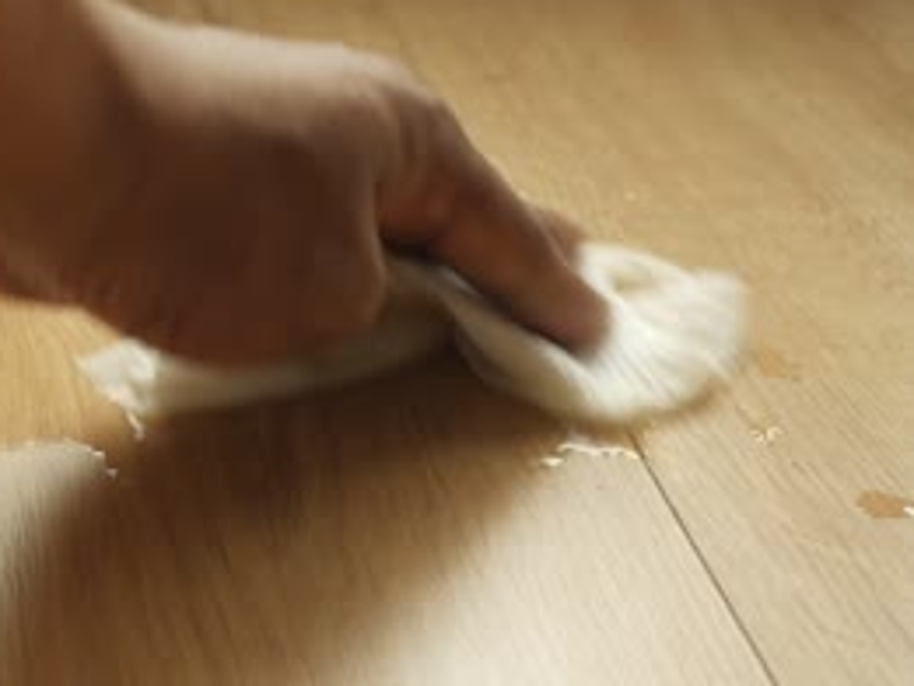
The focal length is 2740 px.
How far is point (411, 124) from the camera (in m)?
0.674
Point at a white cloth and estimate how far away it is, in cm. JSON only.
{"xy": [502, 351], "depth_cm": 70.5}
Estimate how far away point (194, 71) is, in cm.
62.0
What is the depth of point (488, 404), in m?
0.711
